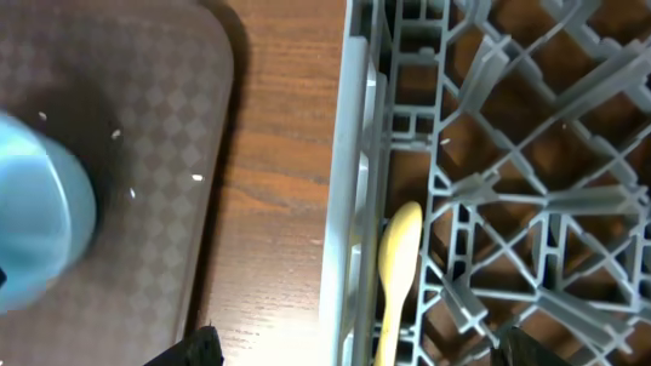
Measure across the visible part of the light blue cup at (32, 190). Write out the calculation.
Physical span ≈ 11.9 cm
Opposite edges: (32, 131), (32, 301)
Span in pixels = 301 - 131 = 170 px
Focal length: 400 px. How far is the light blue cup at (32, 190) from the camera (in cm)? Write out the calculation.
Distance = focal length * physical span / span in pixels = 400 * 11.9 / 170 = 28.0 cm
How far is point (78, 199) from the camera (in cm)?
25.8
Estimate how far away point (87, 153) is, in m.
0.272
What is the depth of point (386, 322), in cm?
22.0
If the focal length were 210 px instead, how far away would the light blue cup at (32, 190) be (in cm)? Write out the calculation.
Distance = focal length * physical span / span in pixels = 210 * 11.9 / 170 = 14.7 cm
